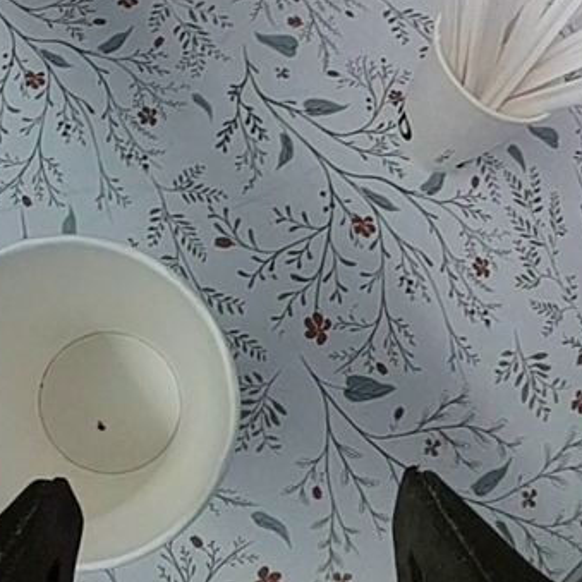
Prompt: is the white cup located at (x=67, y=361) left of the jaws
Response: yes

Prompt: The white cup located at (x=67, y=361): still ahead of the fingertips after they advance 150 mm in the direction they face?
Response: no

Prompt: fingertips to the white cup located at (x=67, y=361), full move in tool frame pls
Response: 65 mm to the left, 67 mm down, 118 mm forward

